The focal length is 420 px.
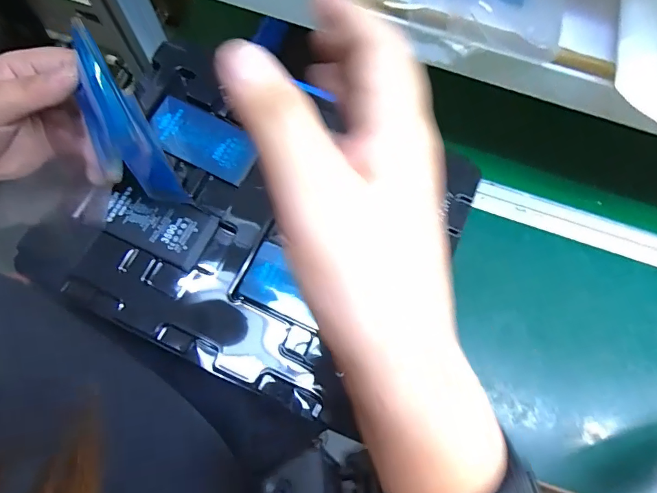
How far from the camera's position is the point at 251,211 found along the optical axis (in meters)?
0.310

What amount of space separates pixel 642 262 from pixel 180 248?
22.62 inches

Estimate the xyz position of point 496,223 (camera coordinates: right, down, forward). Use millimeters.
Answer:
(219, -30, 546)

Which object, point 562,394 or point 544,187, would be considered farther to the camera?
point 544,187

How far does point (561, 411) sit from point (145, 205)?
51.1cm

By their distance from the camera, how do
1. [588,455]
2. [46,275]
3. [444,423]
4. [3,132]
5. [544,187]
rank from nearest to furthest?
[444,423] → [3,132] → [46,275] → [588,455] → [544,187]

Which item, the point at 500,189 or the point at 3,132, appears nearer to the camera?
the point at 3,132

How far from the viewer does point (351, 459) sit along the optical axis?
0.602 ft

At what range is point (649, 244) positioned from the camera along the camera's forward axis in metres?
0.563

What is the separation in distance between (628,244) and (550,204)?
112 millimetres

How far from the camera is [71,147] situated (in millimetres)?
298

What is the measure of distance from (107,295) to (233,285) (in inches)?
3.30

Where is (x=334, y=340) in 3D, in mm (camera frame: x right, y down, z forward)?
(2, 30, 131)

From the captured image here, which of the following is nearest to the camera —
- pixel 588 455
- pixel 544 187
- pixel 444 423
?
pixel 444 423

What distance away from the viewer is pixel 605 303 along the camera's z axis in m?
0.527

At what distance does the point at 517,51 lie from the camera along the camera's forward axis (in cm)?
35.2

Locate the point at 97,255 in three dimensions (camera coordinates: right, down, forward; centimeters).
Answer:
(-16.1, 0.7, 29.2)

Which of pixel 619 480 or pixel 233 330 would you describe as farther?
pixel 619 480

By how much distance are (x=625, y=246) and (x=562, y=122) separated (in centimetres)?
23.0

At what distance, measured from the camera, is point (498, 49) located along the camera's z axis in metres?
0.355

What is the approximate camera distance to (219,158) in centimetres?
31.9

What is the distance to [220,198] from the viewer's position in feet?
1.025

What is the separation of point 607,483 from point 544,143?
1.643 feet
